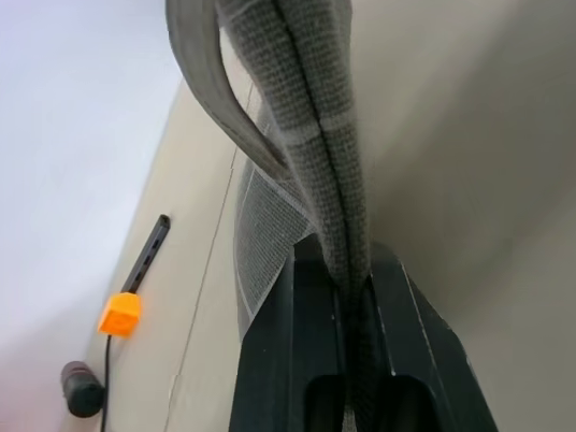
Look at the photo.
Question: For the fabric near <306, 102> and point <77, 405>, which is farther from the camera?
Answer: Point <77, 405>.

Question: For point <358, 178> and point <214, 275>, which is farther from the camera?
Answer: Point <214, 275>.

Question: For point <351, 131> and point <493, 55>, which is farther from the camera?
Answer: Point <493, 55>.

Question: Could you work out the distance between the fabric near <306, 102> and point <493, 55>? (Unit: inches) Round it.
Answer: Around 4 inches.

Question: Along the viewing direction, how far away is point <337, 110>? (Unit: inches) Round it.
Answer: Around 2 inches.

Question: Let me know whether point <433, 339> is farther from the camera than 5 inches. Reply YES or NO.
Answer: NO.

